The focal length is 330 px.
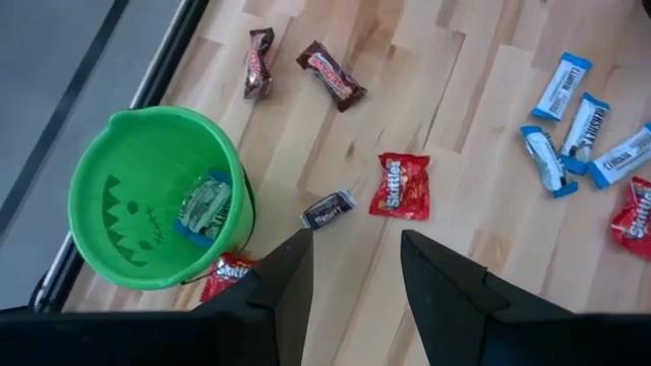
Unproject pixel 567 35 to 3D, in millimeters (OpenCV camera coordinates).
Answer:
(299, -189, 408)

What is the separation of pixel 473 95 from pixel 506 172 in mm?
104

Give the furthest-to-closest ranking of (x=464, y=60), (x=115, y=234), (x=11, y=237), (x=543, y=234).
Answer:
1. (x=11, y=237)
2. (x=464, y=60)
3. (x=543, y=234)
4. (x=115, y=234)

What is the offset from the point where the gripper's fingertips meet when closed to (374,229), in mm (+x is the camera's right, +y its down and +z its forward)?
(46, 33, 288)

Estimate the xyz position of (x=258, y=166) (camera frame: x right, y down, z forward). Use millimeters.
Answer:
(-90, -26, 427)

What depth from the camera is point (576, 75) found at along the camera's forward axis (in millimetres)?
390

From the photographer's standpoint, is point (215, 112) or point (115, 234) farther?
point (215, 112)

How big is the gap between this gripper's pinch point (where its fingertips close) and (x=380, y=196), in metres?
0.287

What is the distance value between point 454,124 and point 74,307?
1.774ft

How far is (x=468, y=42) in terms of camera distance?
1.383 feet

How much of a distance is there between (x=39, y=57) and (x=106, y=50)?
1.135ft

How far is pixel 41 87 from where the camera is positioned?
1502 mm

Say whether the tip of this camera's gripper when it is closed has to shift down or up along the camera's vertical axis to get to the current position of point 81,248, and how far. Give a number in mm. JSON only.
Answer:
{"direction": "down", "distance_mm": 37}

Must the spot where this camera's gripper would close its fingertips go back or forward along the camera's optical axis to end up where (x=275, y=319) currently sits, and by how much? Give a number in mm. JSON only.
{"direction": "back", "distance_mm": 52}

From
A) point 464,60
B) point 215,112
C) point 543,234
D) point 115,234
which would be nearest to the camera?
point 115,234

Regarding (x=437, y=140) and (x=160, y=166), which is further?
(x=437, y=140)

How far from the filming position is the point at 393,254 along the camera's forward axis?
390 millimetres

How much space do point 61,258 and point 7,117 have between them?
5.292 ft

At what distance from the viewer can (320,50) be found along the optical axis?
42.0 cm

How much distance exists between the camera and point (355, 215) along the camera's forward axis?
40.2 cm

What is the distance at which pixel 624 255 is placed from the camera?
360 mm

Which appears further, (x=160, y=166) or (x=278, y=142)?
(x=278, y=142)

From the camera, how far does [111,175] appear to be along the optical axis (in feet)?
1.090

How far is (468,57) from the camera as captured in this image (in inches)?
16.46

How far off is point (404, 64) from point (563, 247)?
0.288 meters

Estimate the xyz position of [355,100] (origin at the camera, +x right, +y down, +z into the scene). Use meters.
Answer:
(0.034, -0.109, 0.419)

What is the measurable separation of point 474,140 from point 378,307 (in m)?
0.231
